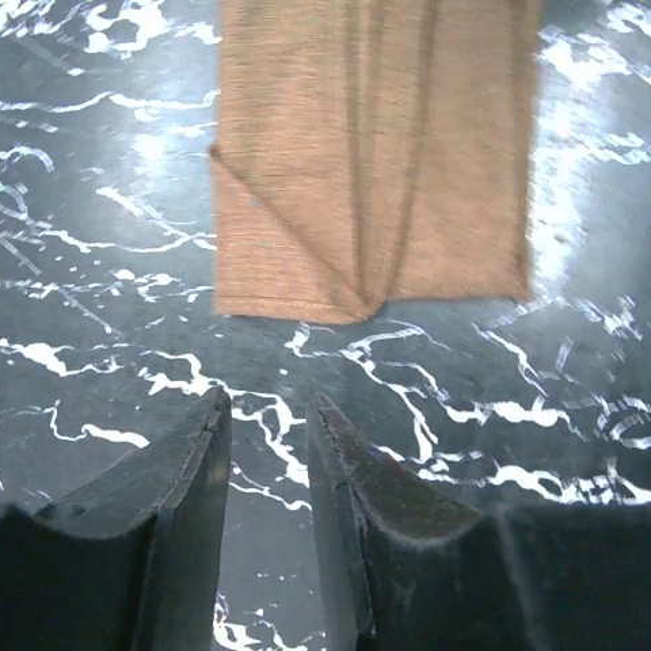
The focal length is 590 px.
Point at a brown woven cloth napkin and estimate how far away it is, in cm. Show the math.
Pixel: (372, 148)
Edges: (212, 162), (528, 162)
Size in the image = 528 - 212 = 316 px
True size: about 15.0 cm
Distance from the camera = focal length * true size / size in the image = 590 * 15.0 / 316 = 28.0 cm
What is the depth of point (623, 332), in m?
0.281
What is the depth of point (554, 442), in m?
0.292
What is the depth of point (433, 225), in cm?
27.6
